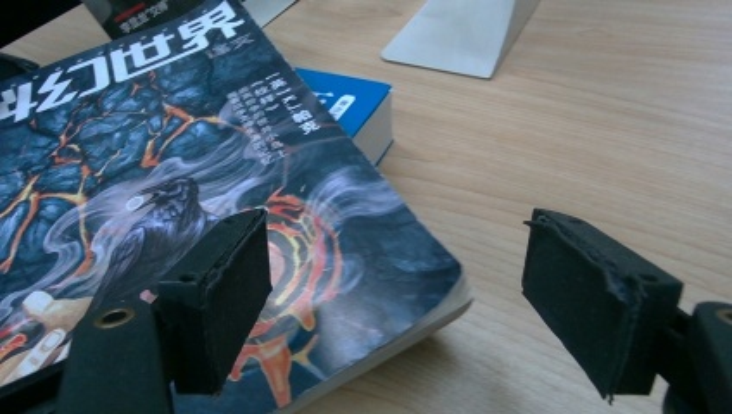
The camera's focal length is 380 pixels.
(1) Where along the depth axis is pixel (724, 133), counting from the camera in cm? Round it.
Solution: 18 cm
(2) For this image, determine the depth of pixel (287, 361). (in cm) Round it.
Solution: 10 cm
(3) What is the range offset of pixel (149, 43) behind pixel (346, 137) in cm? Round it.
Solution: 8 cm
